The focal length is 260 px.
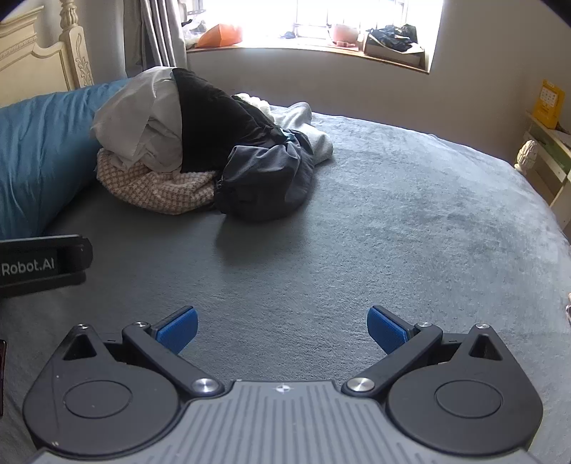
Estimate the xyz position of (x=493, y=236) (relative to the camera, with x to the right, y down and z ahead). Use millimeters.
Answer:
(447, -19, 442)

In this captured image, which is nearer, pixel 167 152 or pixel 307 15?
pixel 167 152

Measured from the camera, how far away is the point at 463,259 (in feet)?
1.319

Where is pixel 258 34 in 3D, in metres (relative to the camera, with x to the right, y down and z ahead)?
(-0.184, -1.507, 1.466)

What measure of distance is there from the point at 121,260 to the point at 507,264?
28.17 inches

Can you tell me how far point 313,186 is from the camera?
1.678 feet

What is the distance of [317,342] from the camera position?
31.2cm

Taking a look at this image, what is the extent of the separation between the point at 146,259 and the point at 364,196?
408mm

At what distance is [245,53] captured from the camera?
3.818ft

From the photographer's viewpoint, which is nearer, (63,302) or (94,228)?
(63,302)

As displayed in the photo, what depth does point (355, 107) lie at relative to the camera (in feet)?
4.032

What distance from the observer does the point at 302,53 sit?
3.637 ft

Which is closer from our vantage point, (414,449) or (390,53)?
(414,449)

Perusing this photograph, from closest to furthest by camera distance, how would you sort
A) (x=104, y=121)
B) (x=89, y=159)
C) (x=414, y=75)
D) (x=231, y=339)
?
(x=231, y=339) < (x=104, y=121) < (x=89, y=159) < (x=414, y=75)

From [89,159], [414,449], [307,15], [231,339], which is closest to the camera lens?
[414,449]

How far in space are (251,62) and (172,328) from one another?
1498 mm

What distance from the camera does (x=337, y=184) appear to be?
20.50 inches

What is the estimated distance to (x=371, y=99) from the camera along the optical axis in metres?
1.178

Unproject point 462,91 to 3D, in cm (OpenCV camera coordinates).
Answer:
(90.9, -78.4, 96.8)

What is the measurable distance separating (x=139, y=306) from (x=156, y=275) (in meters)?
0.056

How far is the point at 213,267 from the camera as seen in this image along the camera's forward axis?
0.385 m

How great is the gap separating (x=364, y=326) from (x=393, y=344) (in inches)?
9.52

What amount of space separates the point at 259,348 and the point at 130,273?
0.778ft
